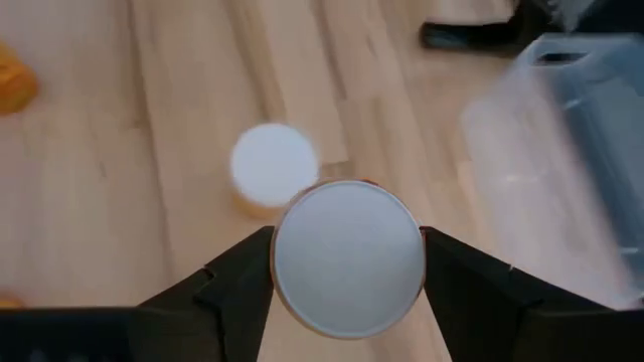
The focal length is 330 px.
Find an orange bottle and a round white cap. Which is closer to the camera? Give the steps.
Orange bottle: at (18, 85), depth ≈ 19.0 cm
Round white cap: at (347, 246), depth ≈ 9.5 cm
Depths: 9.5 < 19.0
Answer: round white cap
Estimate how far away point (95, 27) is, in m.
0.22
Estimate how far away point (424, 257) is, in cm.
9.7
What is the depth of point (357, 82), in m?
0.27
